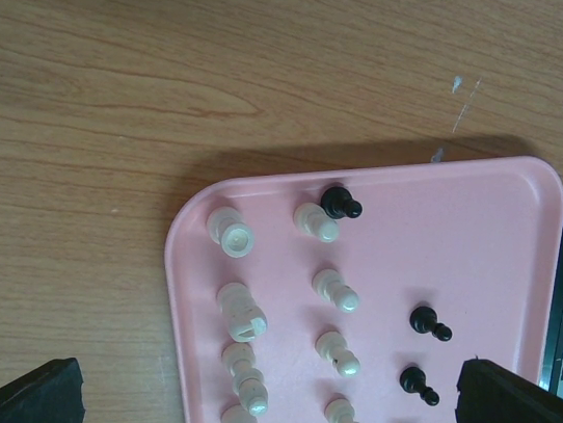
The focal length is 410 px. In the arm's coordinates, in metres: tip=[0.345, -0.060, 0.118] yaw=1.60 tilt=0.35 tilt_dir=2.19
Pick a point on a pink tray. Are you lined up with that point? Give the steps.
Pink tray: pixel (459, 238)
Where the gripper would land: (206, 261)
Error right in the picture ~ 0.141 m
Error up in the picture ~ 0.002 m
Picture right, in the arm's axes = (cos(yaw), sin(yaw)) = (cos(1.60), sin(1.60)) = (-0.029, 1.000)
Picture up, in the arm's axes = (-sin(yaw), cos(yaw)) = (-1.000, -0.029)
Move = error right * picture right + error up * picture up = 0.141 * (-0.029, 1.000) + 0.002 * (-1.000, -0.029) = (-0.006, 0.141) m
Target = tip + move = (0.345, -0.060) + (-0.006, 0.141) = (0.339, 0.081) m
Distance to move = sqrt((-0.006)**2 + 0.141**2) = 0.141 m
Lined up (within 0.02 m)? 0.141 >= 0.02, so no
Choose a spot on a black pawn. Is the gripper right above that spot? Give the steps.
Black pawn: pixel (337, 202)
Where the gripper would land: (206, 261)
Error right in the picture ~ 0.061 m
Error up in the picture ~ 0.027 m
Picture right, in the arm's axes = (cos(yaw), sin(yaw)) = (cos(1.60), sin(1.60)) = (-0.029, 1.000)
Picture up, in the arm's axes = (-sin(yaw), cos(yaw)) = (-1.000, -0.029)
Move = error right * picture right + error up * picture up = 0.061 * (-0.029, 1.000) + 0.027 * (-1.000, -0.029) = (-0.029, 0.060) m
Target = tip + move = (0.345, -0.060) + (-0.029, 0.060) = (0.316, 0.000) m
Distance to move = sqrt((-0.029)**2 + 0.060**2) = 0.067 m
Lined up (within 0.02 m)? 0.067 >= 0.02, so no
